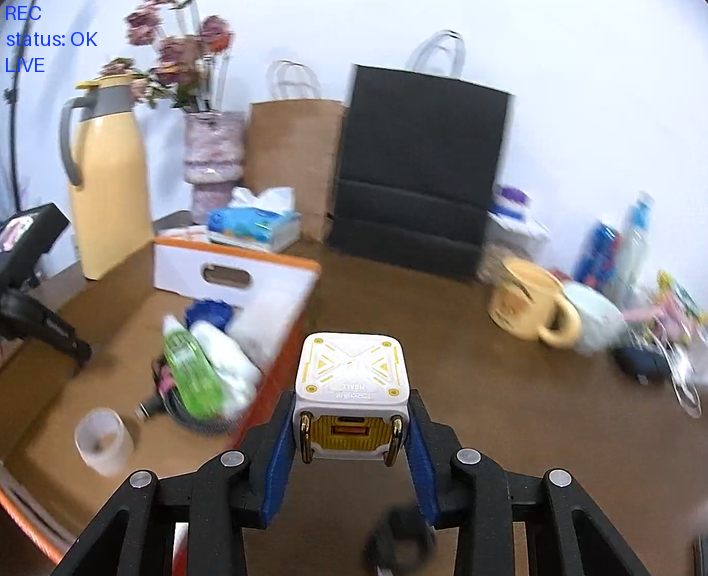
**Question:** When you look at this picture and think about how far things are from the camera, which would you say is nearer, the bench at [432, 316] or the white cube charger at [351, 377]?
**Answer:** The white cube charger

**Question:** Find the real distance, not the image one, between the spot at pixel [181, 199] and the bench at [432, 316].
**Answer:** 69.1 cm

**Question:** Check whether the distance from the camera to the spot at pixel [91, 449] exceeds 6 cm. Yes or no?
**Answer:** Yes

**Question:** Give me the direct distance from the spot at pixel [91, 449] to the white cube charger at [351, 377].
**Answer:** 22.6 cm

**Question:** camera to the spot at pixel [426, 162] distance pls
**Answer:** 45.3 cm

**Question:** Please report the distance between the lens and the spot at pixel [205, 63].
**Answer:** 42.2 cm

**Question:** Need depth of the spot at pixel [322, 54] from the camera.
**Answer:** 49.2 cm

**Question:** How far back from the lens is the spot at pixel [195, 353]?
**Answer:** 21.7 cm

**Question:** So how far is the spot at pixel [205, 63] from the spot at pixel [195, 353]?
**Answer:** 52.7 cm

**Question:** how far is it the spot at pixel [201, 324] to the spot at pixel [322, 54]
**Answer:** 54.9 cm

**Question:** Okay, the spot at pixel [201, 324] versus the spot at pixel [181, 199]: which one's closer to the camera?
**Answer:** The spot at pixel [201, 324]

